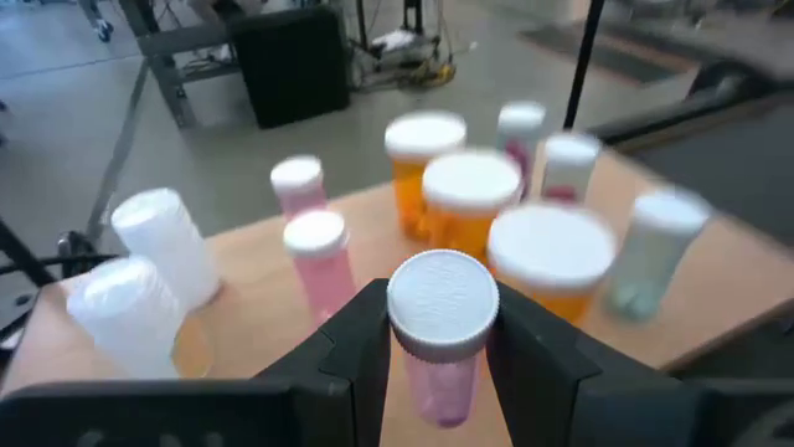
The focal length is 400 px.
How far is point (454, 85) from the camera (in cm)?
283.4
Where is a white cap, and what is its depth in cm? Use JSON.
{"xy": [442, 292], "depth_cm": 9.3}
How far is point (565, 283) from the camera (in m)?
0.137
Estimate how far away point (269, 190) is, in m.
1.992
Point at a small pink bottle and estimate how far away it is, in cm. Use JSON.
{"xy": [315, 231], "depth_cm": 17.4}
